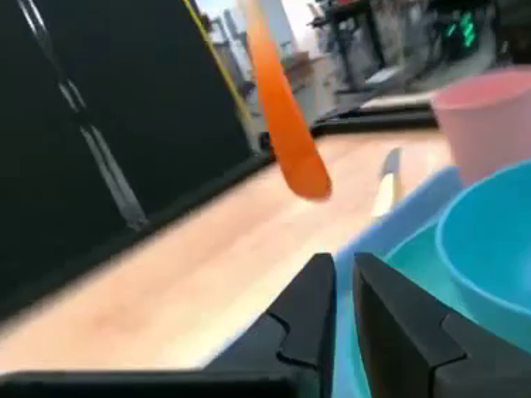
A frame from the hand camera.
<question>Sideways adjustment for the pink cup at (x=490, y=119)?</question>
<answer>0.127 m to the right</answer>
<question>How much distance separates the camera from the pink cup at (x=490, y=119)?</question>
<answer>0.323 m</answer>
